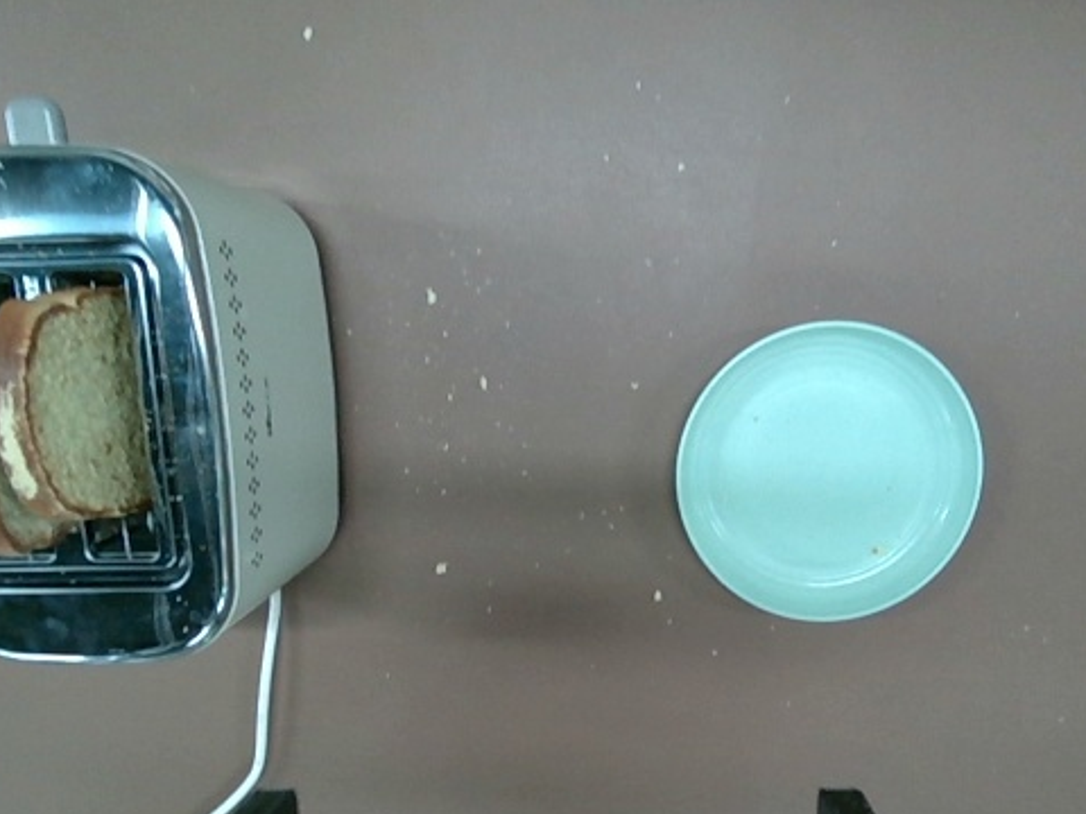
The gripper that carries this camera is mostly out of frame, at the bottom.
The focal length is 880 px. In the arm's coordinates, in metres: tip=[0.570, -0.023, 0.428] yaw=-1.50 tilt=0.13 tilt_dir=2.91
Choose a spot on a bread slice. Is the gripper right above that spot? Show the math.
Bread slice: at (62, 385)
Going straight down, the gripper lands at: (626, 430)
Error right in the picture ~ -0.242 m
Error up in the picture ~ 0.057 m
Picture right, in the arm's axes = (cos(yaw), sin(yaw)) = (cos(-1.50), sin(-1.50)) = (0.071, -0.997)
Picture up, in the arm's axes = (-sin(yaw), cos(yaw)) = (0.997, 0.071)
Move = error right * picture right + error up * picture up = -0.242 * (0.071, -0.997) + 0.057 * (0.997, 0.071) = (0.040, 0.245) m
New position = tip + move = (0.570, -0.023) + (0.040, 0.245) = (0.610, 0.222) m
Distance to move = sqrt(0.040**2 + 0.245**2) = 0.248 m
Lined up (within 0.02 m)? 0.248 >= 0.02, so no
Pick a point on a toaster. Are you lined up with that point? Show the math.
Toaster: at (37, 215)
Going straight down, the gripper lands at: (626, 430)
Error right in the picture ~ -0.259 m
Error up in the picture ~ 0.132 m
Picture right, in the arm's axes = (cos(yaw), sin(yaw)) = (cos(-1.50), sin(-1.50)) = (0.071, -0.997)
Picture up, in the arm's axes = (-sin(yaw), cos(yaw)) = (0.997, 0.071)
Move = error right * picture right + error up * picture up = -0.259 * (0.071, -0.997) + 0.132 * (0.997, 0.071) = (0.113, 0.268) m
New position = tip + move = (0.570, -0.023) + (0.113, 0.268) = (0.683, 0.245) m
Distance to move = sqrt(0.113**2 + 0.268**2) = 0.291 m
Lined up (within 0.02 m)? 0.291 >= 0.02, so no
